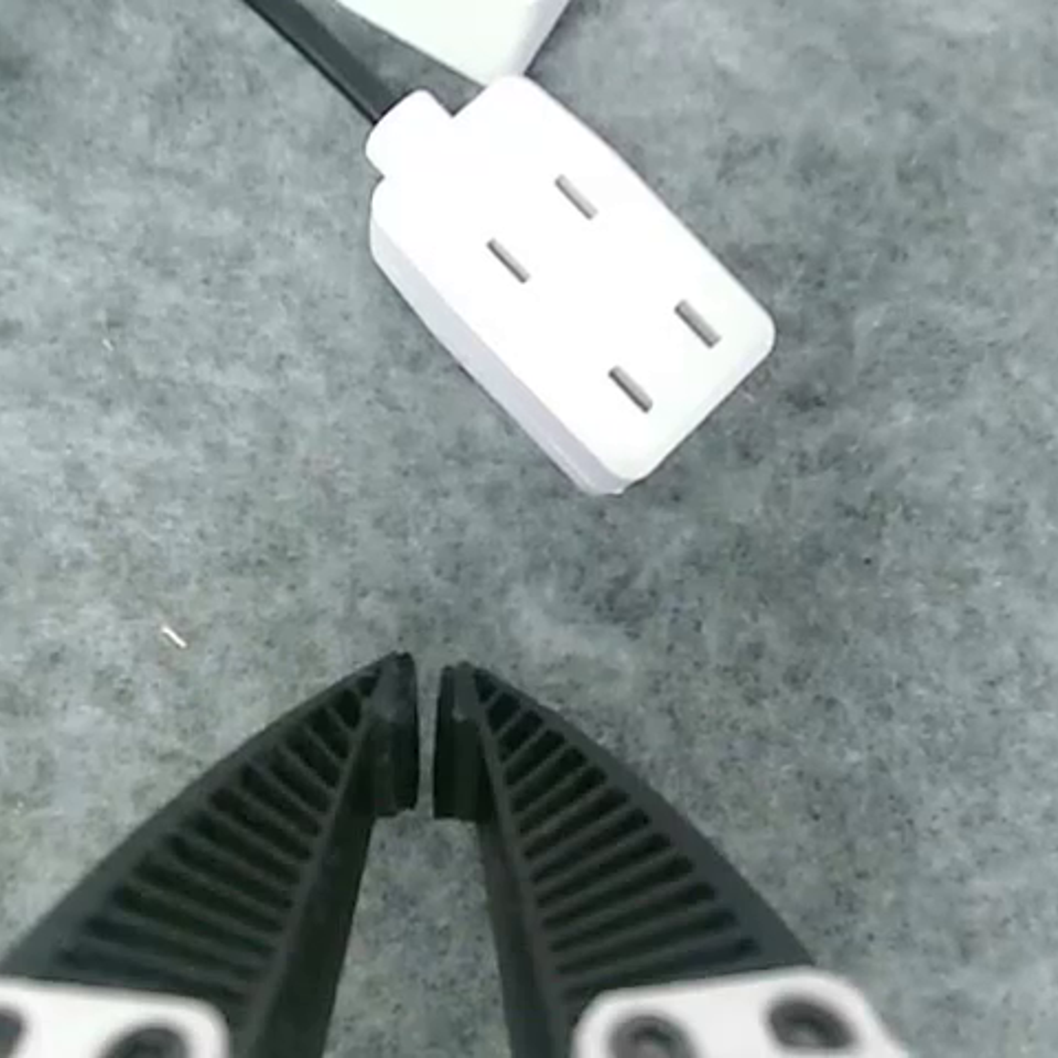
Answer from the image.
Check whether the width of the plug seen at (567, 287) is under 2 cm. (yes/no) no
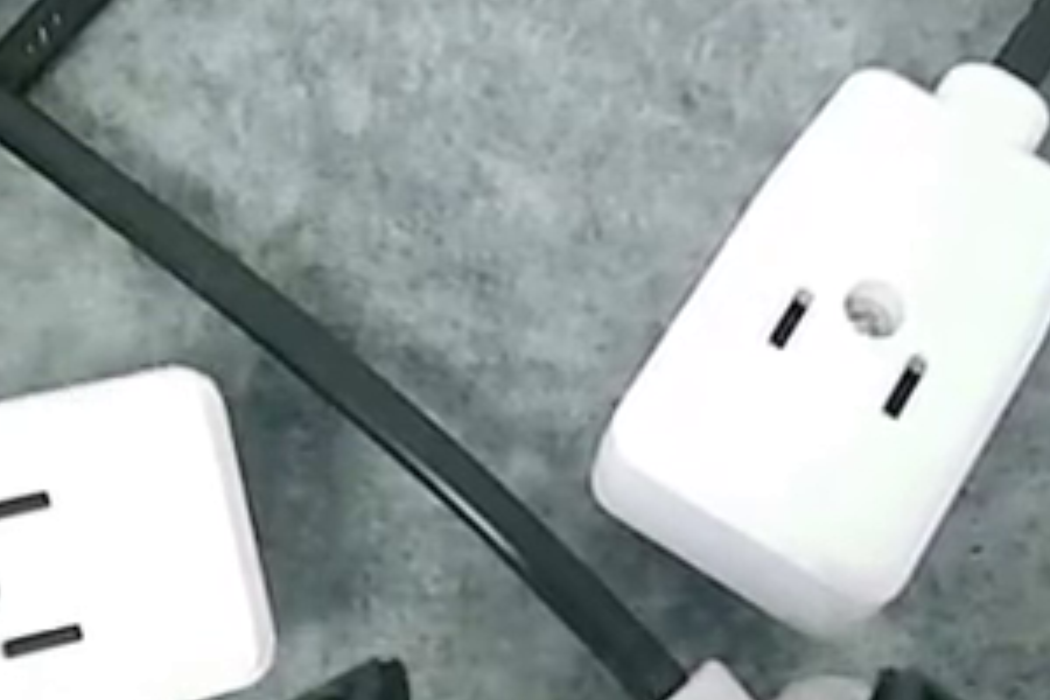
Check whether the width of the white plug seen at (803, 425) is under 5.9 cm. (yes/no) yes
